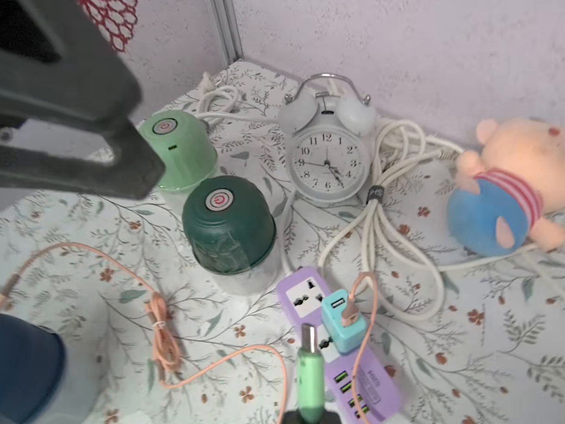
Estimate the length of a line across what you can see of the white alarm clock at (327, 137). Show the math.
Real size ~ 10.0 cm
Edge pixels: (286, 146), (373, 129)
Size in the image = sqrt((373 - 286)**2 + (146 - 129)**2) = 89 px
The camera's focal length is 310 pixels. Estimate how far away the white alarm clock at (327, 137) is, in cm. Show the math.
Distance = focal length * real size / size in the image = 310 * 10.0 / 89 = 34.8 cm
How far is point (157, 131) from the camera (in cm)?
35.6
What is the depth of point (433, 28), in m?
0.437
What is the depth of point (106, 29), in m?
0.523
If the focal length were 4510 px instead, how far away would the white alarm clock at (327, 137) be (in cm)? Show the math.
Distance = focal length * real size / size in the image = 4510 * 10.0 / 89 = 506.7 cm
